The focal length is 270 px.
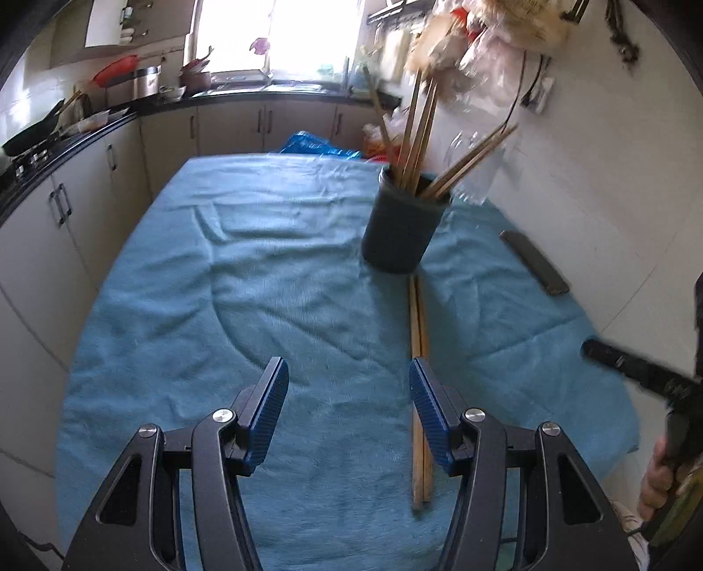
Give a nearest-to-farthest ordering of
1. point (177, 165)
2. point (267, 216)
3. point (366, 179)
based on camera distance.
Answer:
point (267, 216), point (366, 179), point (177, 165)

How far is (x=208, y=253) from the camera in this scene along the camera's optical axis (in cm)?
27.8

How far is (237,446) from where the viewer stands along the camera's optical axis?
0.07 meters

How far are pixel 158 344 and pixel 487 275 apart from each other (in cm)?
40.4

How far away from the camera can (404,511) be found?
137 millimetres

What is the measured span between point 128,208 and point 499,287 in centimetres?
156.6

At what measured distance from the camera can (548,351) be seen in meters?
0.27

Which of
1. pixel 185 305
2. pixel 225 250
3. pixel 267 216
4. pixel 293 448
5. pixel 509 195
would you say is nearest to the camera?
pixel 293 448

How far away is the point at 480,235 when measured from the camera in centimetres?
43.3

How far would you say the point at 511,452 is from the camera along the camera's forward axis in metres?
0.06

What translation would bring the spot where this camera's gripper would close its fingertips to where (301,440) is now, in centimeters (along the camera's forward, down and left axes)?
(3.6, 6.8, 3.4)

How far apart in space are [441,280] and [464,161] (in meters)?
0.15

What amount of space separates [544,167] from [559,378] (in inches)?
22.44

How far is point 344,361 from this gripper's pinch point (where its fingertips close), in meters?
0.09

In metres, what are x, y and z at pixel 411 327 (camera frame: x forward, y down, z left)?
(0.256, 0.033, -0.060)

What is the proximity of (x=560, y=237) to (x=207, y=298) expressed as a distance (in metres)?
0.72

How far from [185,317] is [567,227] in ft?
2.45

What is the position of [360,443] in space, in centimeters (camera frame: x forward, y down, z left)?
(17.3, 10.8, -0.8)

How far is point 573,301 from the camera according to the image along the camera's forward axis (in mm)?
361

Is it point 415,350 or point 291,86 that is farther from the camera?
point 291,86

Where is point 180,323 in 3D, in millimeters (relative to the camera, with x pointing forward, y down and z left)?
(209, 28, 153)

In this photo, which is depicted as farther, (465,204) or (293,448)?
(465,204)

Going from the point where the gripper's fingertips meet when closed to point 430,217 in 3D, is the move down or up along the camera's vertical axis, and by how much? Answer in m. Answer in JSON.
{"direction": "up", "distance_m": 0.111}

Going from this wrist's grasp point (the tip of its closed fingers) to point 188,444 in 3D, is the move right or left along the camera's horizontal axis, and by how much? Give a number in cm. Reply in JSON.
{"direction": "left", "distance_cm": 5.0}

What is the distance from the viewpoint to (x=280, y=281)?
270 millimetres

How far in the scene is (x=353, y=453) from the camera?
167mm

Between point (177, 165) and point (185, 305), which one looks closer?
point (185, 305)
